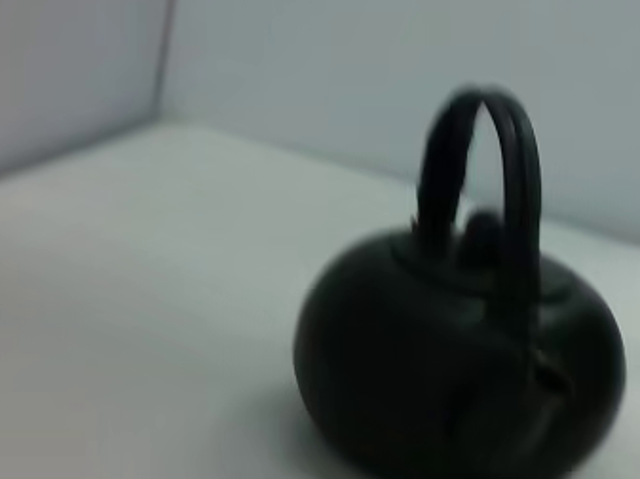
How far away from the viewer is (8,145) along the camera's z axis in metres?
0.733

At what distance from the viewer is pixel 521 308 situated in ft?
1.345

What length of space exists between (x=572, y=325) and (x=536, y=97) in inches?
17.42

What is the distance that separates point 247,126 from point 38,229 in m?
0.301

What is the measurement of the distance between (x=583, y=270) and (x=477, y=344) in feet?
1.233

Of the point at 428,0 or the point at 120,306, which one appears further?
the point at 428,0

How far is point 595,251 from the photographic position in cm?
81.5

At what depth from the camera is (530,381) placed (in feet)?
1.308

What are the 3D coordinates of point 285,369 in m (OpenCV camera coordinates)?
(-0.016, 0.061, 0.542)

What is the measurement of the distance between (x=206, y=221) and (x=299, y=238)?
59 millimetres

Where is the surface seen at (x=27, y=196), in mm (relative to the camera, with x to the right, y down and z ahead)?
(-177, -26, 703)

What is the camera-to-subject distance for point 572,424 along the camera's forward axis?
1.429 feet

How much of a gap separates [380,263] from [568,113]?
1.469 ft

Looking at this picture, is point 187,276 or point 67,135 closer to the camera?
point 187,276

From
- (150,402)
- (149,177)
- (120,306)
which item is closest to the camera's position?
(150,402)

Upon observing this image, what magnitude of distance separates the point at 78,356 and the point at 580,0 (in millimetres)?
480

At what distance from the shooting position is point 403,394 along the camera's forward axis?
0.421m

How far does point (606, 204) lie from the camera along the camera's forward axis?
2.840 ft

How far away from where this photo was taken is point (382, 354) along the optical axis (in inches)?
16.76

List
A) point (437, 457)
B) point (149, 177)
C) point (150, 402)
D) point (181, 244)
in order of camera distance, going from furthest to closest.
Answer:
point (149, 177)
point (181, 244)
point (150, 402)
point (437, 457)

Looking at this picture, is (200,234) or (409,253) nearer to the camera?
(409,253)

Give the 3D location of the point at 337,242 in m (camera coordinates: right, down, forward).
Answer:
(0.011, 0.002, 0.729)

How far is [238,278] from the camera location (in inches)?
25.13
